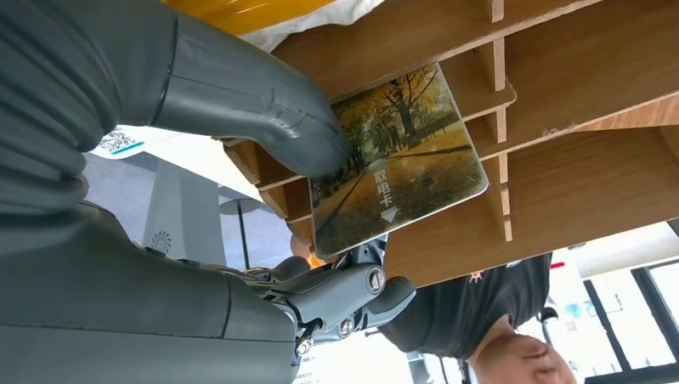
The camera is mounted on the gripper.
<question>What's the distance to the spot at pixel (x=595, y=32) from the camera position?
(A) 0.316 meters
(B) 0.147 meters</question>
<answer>(B) 0.147 meters</answer>
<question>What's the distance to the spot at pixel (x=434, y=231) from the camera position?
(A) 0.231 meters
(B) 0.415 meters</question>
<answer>(A) 0.231 meters</answer>
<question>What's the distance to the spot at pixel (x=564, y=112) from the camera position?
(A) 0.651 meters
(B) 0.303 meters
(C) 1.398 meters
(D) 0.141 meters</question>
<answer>(D) 0.141 meters</answer>
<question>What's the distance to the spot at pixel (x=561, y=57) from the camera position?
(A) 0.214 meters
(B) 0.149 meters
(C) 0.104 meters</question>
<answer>(B) 0.149 meters</answer>
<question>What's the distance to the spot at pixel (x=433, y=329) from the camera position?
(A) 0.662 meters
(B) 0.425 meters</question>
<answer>(A) 0.662 meters</answer>
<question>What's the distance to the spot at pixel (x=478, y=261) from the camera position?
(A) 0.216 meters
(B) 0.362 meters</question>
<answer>(A) 0.216 meters</answer>
